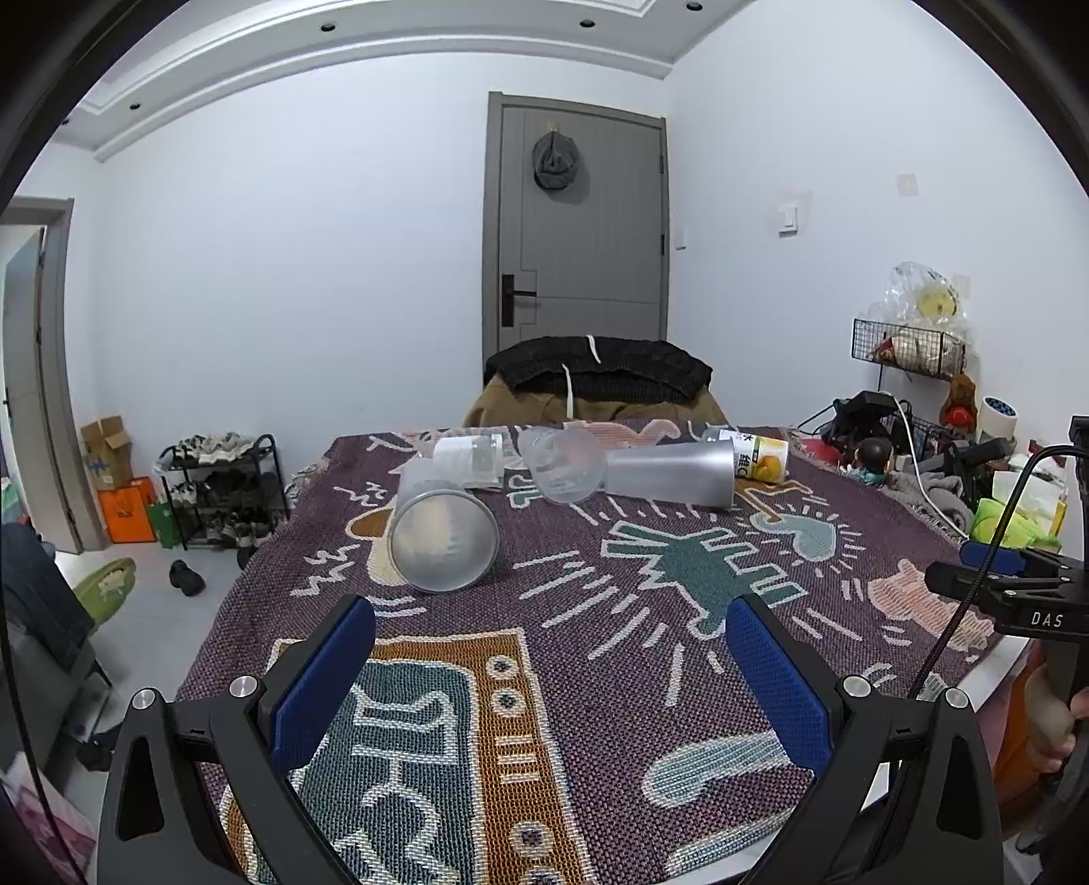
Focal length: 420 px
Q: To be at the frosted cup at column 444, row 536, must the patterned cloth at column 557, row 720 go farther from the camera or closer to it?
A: farther
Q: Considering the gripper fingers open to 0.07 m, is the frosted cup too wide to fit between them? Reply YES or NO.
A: YES
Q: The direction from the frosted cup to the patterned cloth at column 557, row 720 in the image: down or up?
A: down
